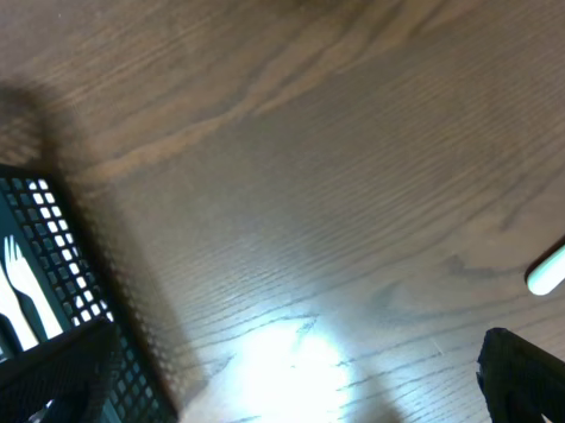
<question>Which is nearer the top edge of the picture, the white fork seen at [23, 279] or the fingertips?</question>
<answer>The white fork seen at [23, 279] is closer to the top edge than the fingertips.</answer>
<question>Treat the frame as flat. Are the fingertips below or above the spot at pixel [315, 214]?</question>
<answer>The fingertips appear below the spot at pixel [315, 214] in the frame.</answer>
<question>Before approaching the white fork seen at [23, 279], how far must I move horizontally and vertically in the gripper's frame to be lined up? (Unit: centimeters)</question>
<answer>Shift 23.9 centimeters left and 12.1 centimeters down.</answer>
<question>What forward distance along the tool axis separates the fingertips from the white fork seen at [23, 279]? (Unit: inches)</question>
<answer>Around 8.1 inches to go.</answer>
